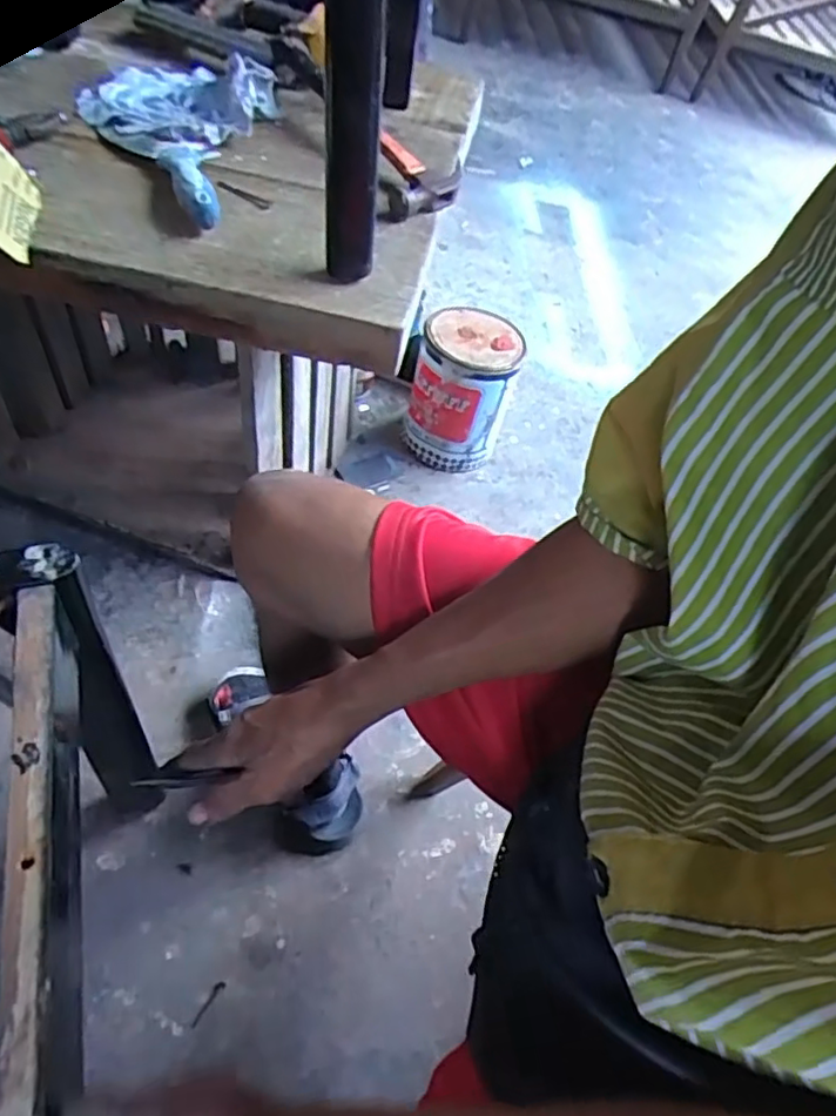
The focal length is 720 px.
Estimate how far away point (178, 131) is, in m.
0.575
